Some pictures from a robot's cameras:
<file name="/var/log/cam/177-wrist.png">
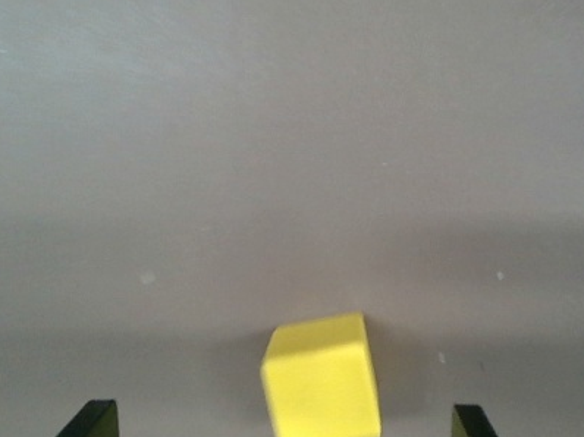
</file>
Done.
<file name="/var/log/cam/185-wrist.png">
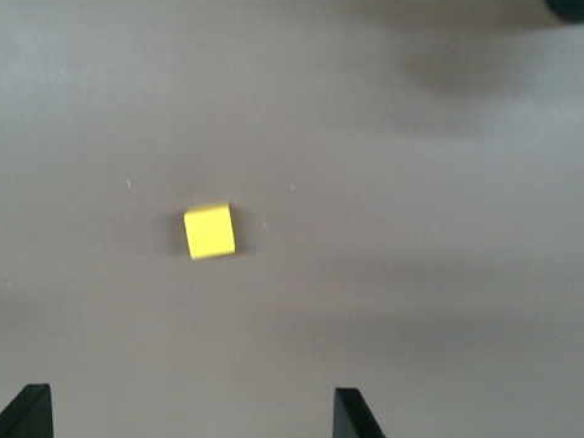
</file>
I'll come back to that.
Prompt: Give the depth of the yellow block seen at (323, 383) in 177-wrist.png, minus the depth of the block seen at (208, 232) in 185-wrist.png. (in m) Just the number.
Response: -0.257

